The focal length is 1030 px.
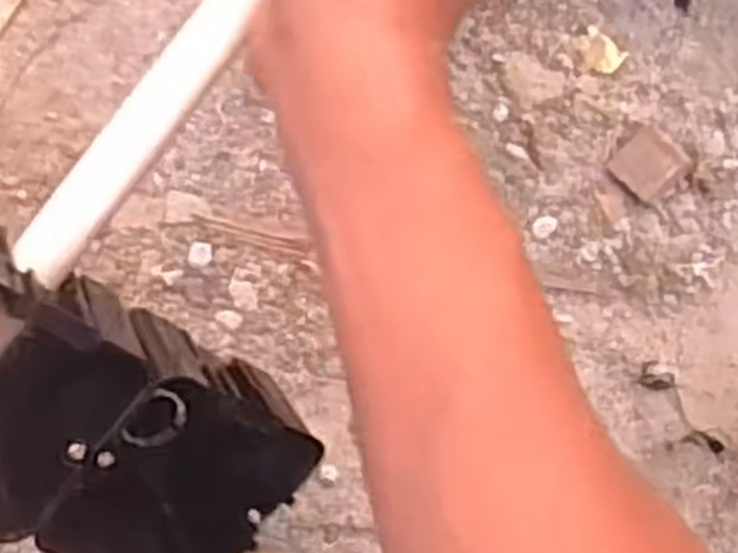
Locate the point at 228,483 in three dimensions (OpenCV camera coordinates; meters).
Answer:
(-0.048, 0.072, 0.359)

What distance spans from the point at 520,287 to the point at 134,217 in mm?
331

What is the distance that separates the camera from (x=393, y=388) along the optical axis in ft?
0.88

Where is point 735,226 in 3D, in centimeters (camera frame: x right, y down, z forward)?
(18.7, -2.5, 51.2)

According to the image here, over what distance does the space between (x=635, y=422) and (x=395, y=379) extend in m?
0.29

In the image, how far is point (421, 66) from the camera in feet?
0.88

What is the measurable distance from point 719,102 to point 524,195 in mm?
108

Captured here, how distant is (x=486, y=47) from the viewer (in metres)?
0.53

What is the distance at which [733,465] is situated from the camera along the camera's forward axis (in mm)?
507

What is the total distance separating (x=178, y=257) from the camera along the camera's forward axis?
0.55 m

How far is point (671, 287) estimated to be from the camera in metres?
0.52

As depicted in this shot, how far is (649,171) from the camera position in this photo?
509 mm

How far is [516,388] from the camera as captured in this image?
25.7 cm

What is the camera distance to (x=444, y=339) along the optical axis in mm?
261

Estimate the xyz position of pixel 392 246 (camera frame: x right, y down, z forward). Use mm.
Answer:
(7, -8, 266)
